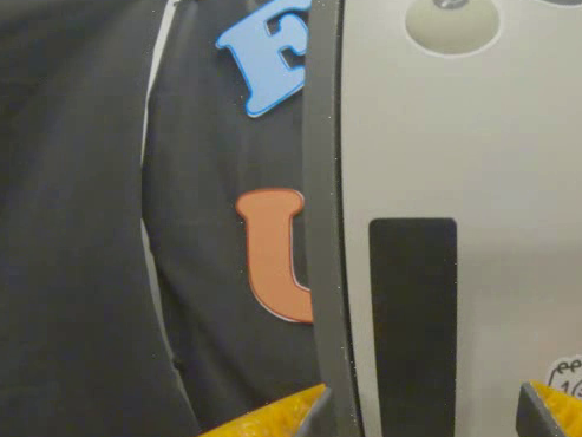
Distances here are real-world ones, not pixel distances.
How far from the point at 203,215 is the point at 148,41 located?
0.62 metres

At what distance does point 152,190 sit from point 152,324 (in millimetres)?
389

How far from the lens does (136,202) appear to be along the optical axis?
3.058ft

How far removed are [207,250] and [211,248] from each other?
16 mm

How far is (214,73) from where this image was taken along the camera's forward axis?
3.069 ft

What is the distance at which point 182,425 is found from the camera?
884 mm

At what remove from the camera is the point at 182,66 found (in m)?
0.98

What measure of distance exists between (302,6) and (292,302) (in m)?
0.82

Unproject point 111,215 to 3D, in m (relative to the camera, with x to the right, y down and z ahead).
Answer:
(-0.457, -0.016, 0.869)

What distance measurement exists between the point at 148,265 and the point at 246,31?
0.73 meters

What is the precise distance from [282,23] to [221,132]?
35.4 centimetres

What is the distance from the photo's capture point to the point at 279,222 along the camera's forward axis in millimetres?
829

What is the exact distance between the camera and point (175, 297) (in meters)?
0.95

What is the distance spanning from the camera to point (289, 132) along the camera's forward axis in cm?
83.4

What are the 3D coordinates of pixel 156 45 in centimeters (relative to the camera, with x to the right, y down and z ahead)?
(-45.6, -58.0, 97.8)

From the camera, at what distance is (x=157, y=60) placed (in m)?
0.99

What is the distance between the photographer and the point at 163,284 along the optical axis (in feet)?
3.17

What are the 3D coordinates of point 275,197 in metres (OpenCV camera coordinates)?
(-0.035, -0.051, 0.835)
